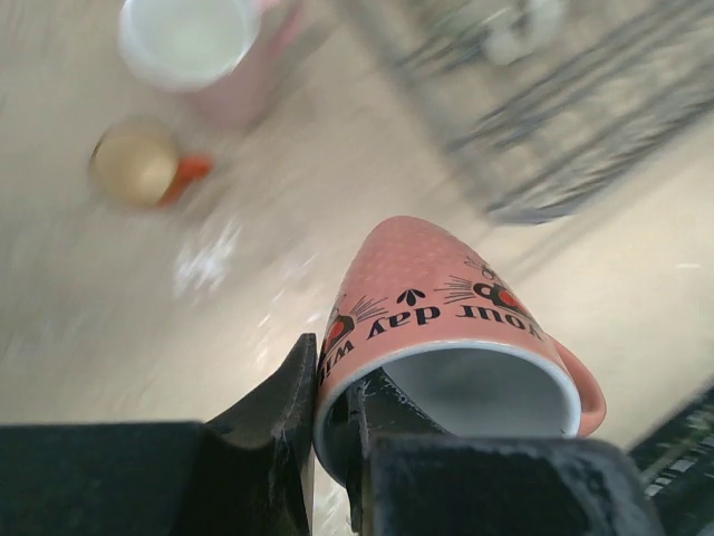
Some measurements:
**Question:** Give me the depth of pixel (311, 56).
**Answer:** 390 mm.

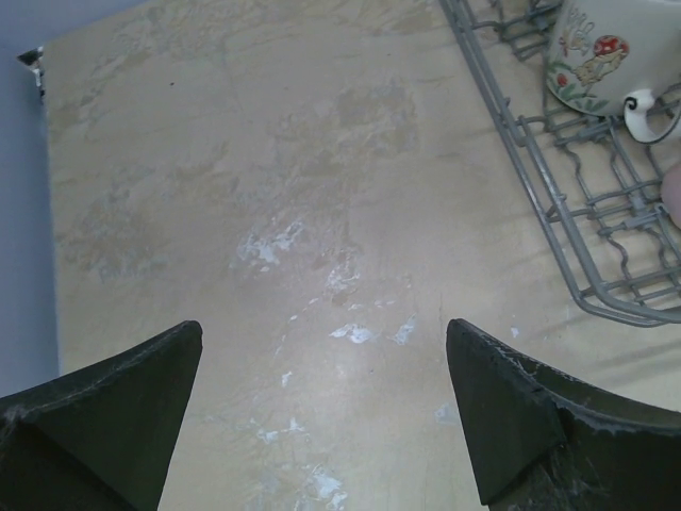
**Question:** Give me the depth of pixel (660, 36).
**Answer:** 265 mm.

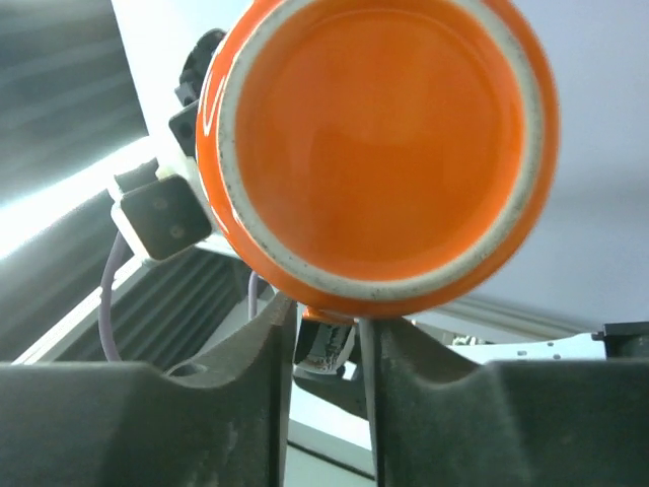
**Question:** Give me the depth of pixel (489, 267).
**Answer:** 100 mm.

